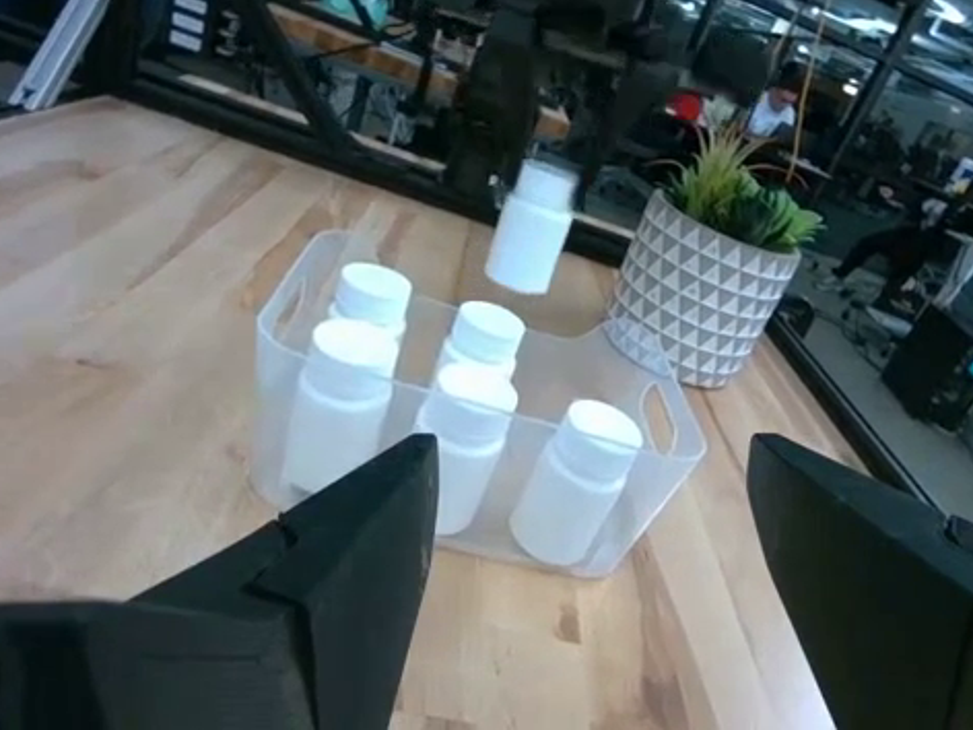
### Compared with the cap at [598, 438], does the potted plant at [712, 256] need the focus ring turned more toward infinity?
yes

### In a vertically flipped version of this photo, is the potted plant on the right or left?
right

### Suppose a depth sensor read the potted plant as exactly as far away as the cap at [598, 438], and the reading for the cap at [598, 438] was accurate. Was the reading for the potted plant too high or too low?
too low

